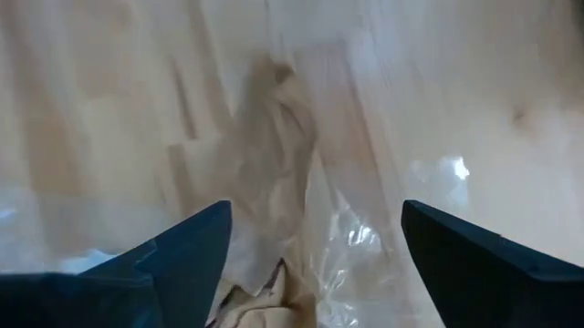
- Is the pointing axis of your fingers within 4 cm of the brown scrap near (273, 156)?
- Yes
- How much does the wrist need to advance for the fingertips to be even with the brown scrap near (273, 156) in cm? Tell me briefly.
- That'd be 6.4 cm.
